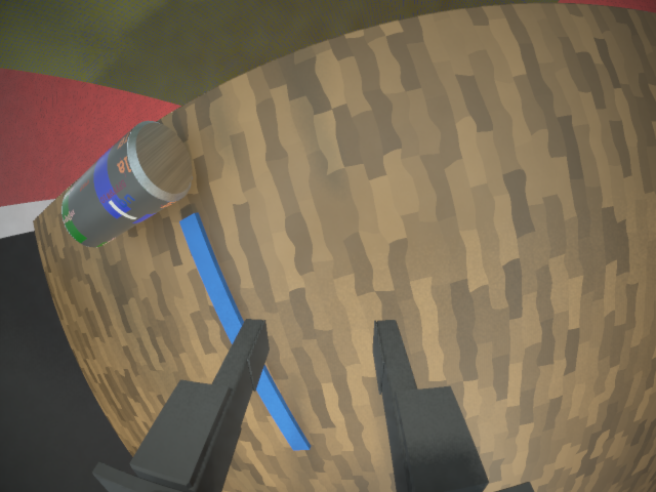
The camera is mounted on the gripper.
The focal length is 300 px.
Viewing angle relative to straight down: 18°
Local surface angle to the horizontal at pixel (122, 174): 11°
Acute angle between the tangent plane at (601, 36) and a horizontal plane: 0°
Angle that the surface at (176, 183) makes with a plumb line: 0°
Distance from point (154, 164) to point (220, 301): 12.0 centimetres
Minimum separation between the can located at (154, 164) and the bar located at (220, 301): 1.8 centimetres
